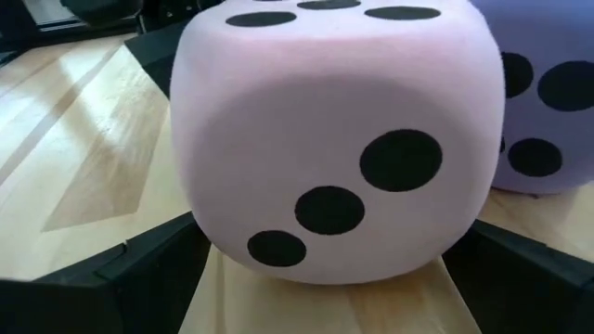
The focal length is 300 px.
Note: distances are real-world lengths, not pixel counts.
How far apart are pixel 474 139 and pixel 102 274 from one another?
80mm

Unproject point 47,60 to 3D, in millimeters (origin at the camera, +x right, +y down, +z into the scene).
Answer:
(-325, -140, 389)

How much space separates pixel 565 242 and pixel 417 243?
0.242 ft

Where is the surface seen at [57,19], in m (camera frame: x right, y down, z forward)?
(-0.374, -0.230, 0.465)

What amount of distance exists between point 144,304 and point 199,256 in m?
0.027

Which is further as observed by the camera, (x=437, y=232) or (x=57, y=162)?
(x=57, y=162)

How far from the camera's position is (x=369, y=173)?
66mm

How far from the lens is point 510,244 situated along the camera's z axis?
0.248 feet

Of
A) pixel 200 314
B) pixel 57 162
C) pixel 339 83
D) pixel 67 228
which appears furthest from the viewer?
pixel 57 162

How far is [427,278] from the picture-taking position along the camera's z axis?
10.5 cm

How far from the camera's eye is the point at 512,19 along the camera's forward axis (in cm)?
9.1

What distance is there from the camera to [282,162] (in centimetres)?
6.4

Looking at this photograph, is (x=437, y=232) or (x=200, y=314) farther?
(x=200, y=314)

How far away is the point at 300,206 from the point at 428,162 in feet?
0.098

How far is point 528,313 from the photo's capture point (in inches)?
2.70

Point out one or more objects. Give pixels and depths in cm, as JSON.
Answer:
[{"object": "purple die", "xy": [544, 102], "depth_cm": 9.9}, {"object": "pink die", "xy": [335, 139], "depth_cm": 6.1}]

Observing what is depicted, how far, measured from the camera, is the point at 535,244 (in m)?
0.075

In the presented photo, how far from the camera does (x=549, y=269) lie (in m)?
0.063
